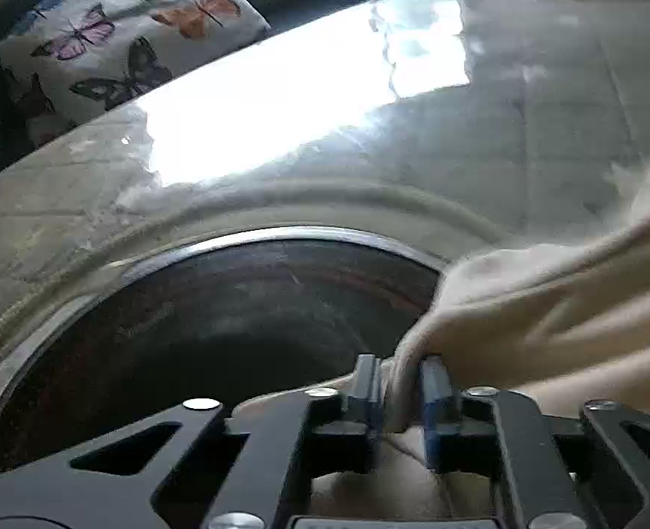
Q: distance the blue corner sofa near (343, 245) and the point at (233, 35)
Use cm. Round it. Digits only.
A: not in the image
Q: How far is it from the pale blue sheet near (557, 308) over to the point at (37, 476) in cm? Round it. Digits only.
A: no pale blue sheet in view
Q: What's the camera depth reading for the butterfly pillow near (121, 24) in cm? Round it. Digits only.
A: 122
